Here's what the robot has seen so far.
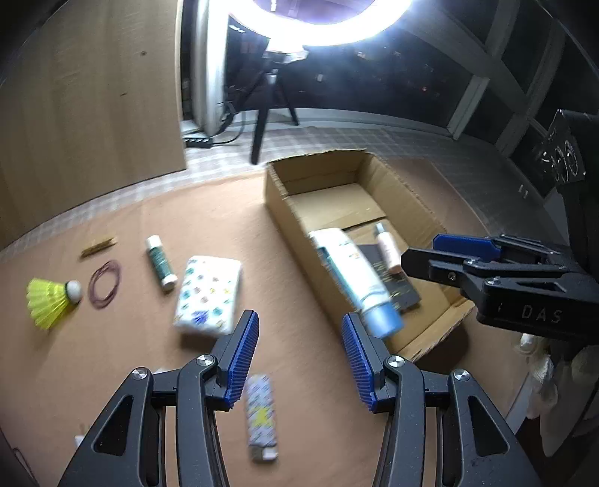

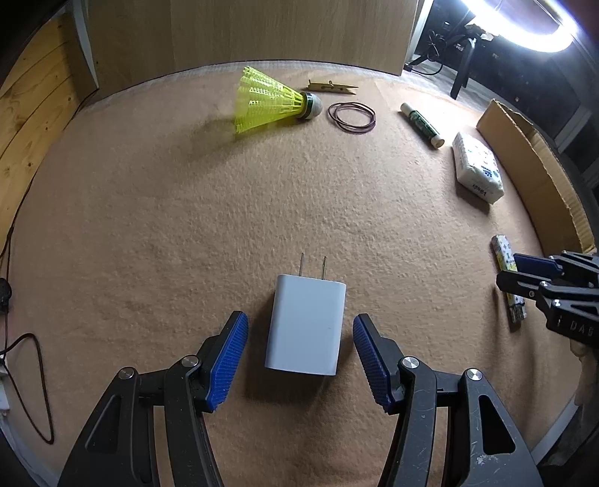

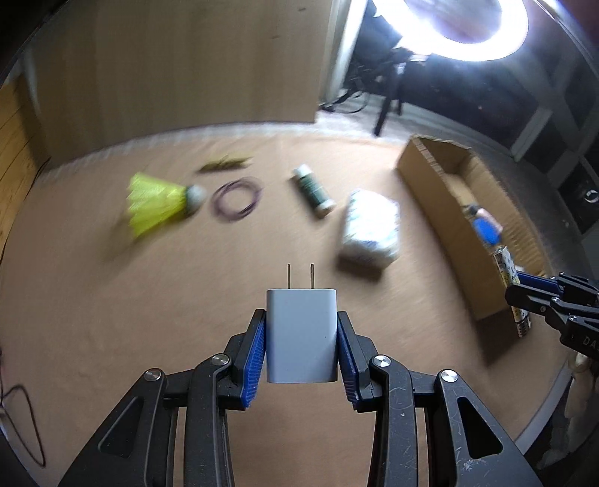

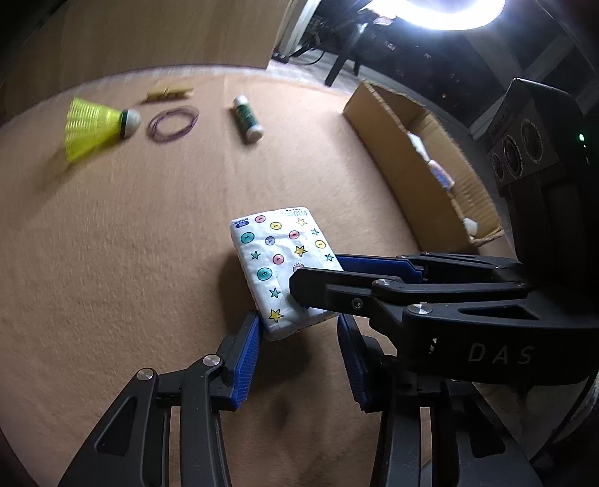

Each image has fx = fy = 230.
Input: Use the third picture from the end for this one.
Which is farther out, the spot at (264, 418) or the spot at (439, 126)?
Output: The spot at (439, 126).
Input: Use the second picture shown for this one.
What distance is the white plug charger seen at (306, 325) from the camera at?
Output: 4.1 inches.
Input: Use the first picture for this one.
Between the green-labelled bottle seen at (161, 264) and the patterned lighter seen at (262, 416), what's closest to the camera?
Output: The patterned lighter.
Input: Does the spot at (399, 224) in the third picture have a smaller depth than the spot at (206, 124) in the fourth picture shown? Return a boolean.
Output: False
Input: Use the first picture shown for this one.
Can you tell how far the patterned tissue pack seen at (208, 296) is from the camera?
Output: 7.6 inches.
